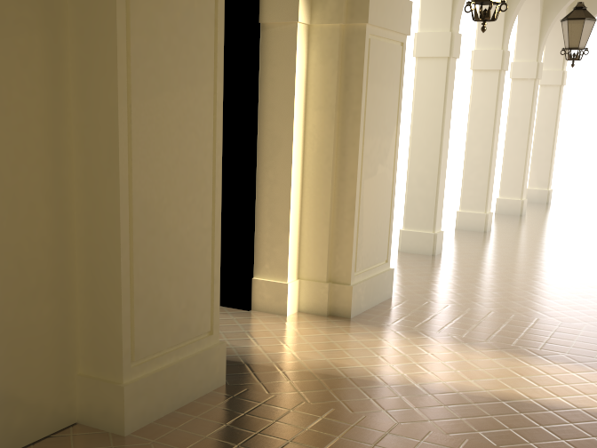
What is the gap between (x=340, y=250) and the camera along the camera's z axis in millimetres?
10003

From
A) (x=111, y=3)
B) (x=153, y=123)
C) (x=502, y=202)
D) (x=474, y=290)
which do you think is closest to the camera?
(x=111, y=3)

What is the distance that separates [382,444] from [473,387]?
5.96ft

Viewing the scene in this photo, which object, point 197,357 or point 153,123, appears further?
point 197,357

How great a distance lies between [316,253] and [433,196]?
5.31 metres

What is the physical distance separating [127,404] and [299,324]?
386 cm

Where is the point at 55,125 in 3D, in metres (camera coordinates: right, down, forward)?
(-1.79, -0.72, 5.79)

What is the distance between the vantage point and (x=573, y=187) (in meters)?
31.7

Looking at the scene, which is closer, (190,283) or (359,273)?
(190,283)

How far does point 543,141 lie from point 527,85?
4122 mm

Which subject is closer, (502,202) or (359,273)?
(359,273)

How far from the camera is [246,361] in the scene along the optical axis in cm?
804

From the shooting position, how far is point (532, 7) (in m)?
20.8

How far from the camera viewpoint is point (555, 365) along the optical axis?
8.35m

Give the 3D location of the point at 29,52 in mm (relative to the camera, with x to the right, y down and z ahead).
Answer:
(-1872, -1181, 5526)

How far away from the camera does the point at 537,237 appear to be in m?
17.7

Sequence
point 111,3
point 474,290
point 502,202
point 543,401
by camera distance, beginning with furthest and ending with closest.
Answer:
1. point 502,202
2. point 474,290
3. point 543,401
4. point 111,3

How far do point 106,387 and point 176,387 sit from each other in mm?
741

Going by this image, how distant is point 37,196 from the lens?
568 cm

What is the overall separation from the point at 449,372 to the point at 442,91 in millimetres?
7656

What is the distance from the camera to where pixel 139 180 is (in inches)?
236

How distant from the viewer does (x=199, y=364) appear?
688 cm

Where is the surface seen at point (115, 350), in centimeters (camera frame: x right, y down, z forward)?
(-145, 99, 601)
